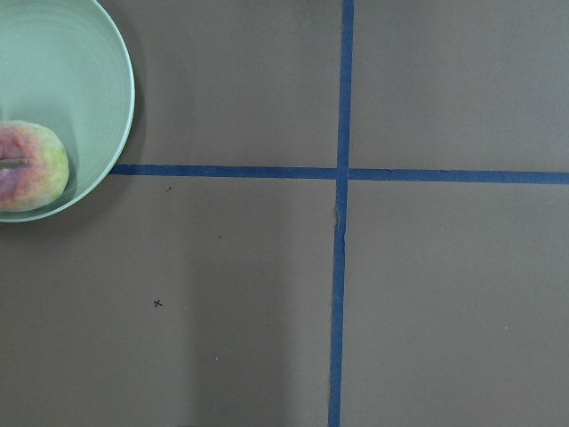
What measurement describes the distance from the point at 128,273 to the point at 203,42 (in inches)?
8.92

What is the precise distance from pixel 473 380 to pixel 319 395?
135mm

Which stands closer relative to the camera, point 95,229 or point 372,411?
point 372,411

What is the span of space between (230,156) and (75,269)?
0.183m

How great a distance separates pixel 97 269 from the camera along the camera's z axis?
0.388 meters

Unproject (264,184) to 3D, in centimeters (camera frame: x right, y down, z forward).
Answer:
(-1.9, -2.5, 37.5)

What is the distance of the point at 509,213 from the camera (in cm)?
35.6

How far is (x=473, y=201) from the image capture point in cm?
35.9

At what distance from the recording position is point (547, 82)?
355 millimetres

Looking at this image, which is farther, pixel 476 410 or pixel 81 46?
pixel 81 46

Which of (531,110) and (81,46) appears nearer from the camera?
(531,110)

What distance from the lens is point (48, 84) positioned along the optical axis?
391 mm

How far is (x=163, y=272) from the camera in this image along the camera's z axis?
382 millimetres

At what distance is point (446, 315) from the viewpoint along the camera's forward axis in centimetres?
36.0

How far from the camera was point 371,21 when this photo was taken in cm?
36.8

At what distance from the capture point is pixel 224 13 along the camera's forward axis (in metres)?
0.380

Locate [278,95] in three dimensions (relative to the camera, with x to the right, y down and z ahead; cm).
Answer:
(-0.6, -10.6, 37.5)

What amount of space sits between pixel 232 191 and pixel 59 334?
215 mm

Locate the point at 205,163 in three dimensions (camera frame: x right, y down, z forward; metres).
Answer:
(-0.074, -0.045, 0.380)

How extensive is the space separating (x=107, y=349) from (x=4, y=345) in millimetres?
104

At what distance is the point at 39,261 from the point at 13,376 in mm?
114
